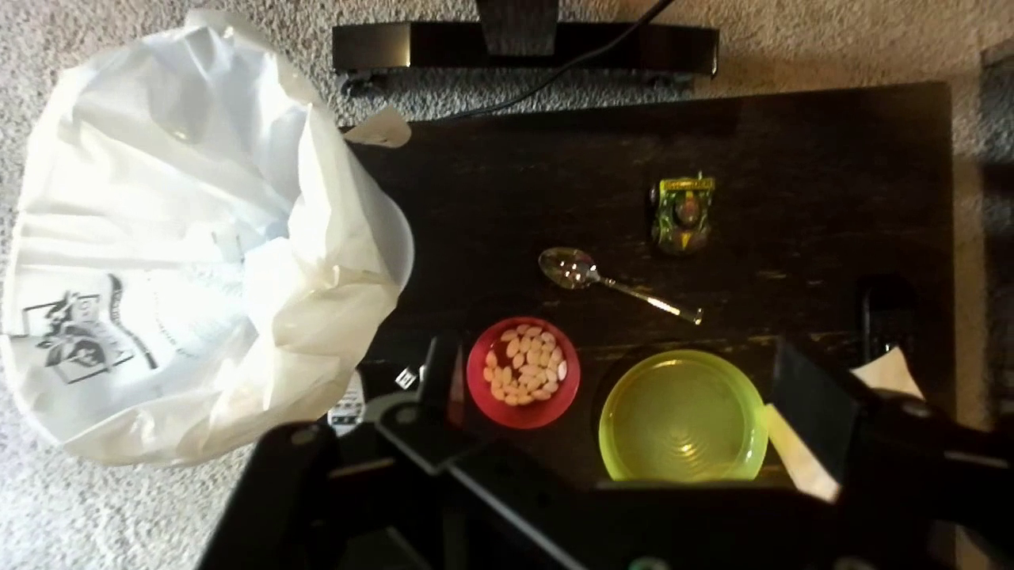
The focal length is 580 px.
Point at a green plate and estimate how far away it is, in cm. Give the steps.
Position in the image: (685, 420)
Opposite edges: (600, 416), (765, 416)
Apparent size = 765 - 600 = 165 px
Actual size ≈ 18.1 cm
Depth = focal length · actual size / apparent size = 580 · 18.1 / 165 = 63.6 cm
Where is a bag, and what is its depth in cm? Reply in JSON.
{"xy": [199, 261], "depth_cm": 47.8}
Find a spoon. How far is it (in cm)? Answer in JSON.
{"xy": [618, 288], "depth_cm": 65.2}
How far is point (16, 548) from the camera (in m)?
1.200
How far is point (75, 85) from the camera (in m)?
0.343
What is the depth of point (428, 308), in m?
0.666
